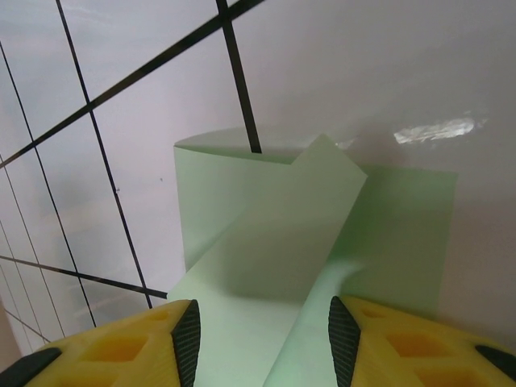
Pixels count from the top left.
> what's the forward distance to the green paper at pixel (251, 281) from the fingertips along the gripper's axis
I need it in inches. Reply in plain English.
About 0.5 inches along the axis.
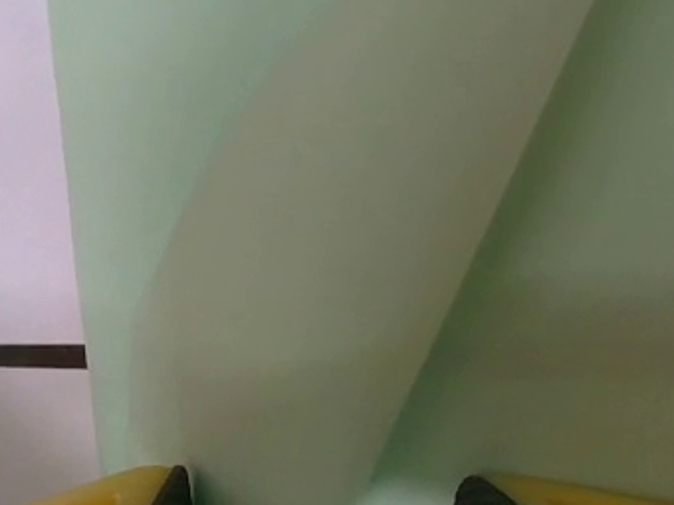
> what's the forward distance to the mint-green paper sheet at pixel (316, 32) from the fingertips along the gripper's axis
I need it in inches. Reply in plain English.
About 0.4 inches along the axis.
